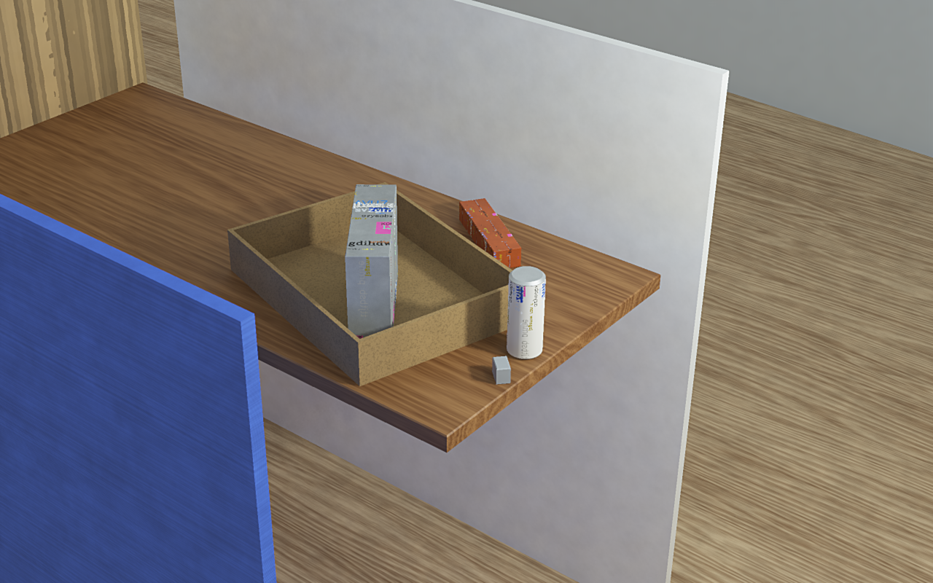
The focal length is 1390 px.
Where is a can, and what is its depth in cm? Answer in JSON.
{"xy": [525, 312], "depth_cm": 200.4}
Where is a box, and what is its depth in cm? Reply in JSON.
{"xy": [372, 260], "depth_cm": 197.7}
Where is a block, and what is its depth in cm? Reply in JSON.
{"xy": [501, 370], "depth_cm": 198.4}
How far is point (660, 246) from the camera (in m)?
2.403
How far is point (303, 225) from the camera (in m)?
2.306
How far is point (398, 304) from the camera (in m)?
2.176
